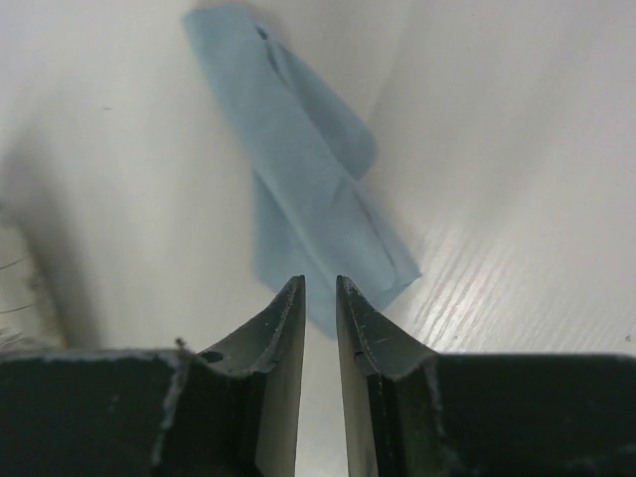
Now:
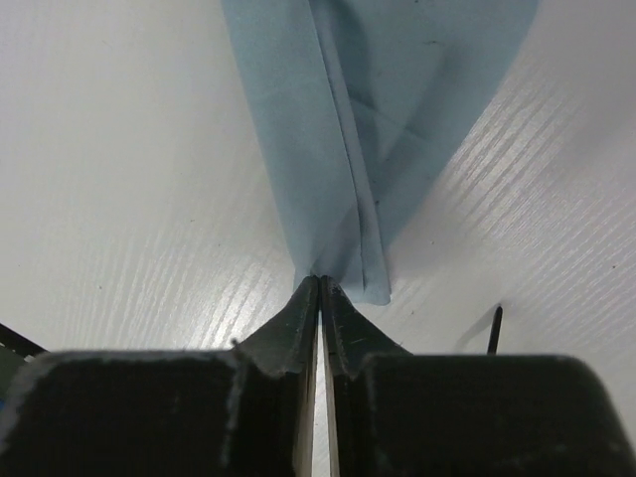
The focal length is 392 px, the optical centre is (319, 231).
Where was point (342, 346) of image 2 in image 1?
on the gripper
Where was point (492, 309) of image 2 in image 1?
out of view
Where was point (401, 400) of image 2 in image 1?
on the gripper
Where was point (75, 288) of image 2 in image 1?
out of view
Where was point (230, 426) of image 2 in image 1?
on the gripper
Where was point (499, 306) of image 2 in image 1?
out of view
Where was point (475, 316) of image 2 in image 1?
out of view
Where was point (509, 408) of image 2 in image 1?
on the gripper
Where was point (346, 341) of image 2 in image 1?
on the gripper
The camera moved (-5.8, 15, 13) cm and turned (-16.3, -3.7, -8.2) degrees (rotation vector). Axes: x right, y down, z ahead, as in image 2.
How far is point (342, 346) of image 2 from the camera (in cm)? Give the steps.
Match in image 1: it moves with the camera, so can't triangulate
Depth by eye ≈ 8.1 cm
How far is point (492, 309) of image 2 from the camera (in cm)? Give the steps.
Match in image 1: out of view, so can't triangulate
Depth by eye ≈ 15.2 cm
